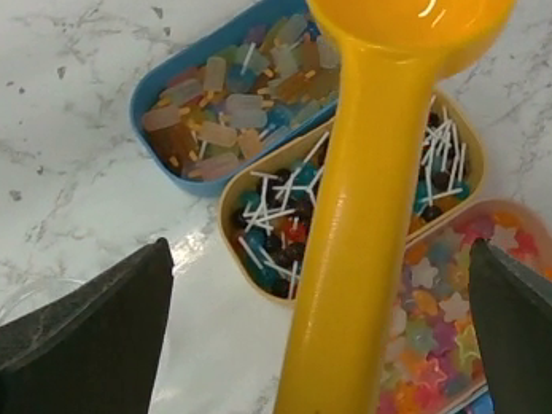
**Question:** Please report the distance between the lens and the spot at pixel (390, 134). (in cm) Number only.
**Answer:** 14.8

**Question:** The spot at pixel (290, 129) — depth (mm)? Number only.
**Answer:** 459

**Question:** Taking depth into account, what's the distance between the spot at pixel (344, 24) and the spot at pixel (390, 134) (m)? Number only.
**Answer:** 0.041

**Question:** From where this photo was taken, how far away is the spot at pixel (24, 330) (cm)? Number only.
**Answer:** 9.8

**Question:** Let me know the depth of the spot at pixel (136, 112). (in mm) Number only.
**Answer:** 456

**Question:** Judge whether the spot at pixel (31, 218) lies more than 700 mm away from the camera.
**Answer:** No

